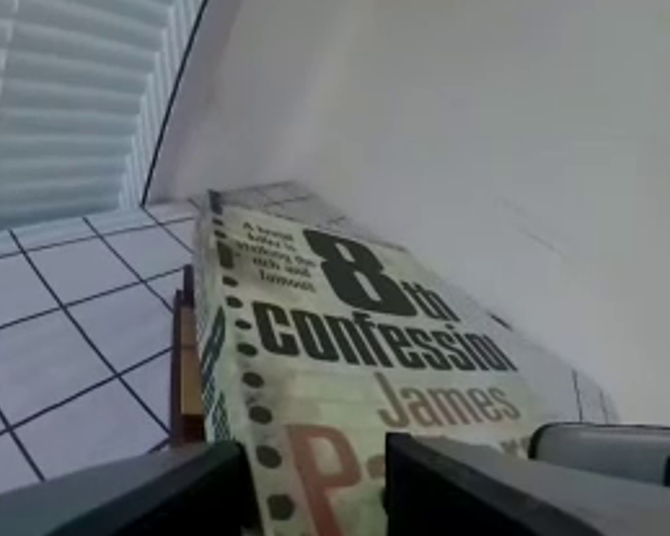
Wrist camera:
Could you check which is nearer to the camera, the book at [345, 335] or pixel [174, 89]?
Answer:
the book at [345, 335]
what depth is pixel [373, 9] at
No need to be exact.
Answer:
51 cm
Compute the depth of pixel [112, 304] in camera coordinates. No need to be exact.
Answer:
25 cm
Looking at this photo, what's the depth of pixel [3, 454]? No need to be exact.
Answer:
14 cm
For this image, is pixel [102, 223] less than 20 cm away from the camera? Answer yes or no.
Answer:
no
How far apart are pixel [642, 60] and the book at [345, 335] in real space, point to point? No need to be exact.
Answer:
55 cm
